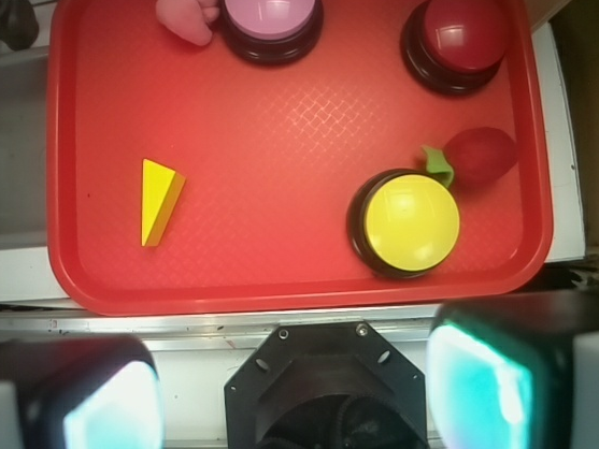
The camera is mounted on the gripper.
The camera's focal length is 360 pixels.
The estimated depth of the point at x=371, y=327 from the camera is 10.6 inches.
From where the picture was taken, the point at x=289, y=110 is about 11.6 inches away.
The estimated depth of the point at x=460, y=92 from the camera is 11.7 inches.
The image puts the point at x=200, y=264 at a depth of 11.2 inches.
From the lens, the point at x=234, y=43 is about 11.2 inches away.
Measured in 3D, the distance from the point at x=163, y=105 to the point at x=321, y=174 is 5.6 inches.
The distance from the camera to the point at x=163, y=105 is 11.4 inches.
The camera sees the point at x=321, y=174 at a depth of 11.5 inches.
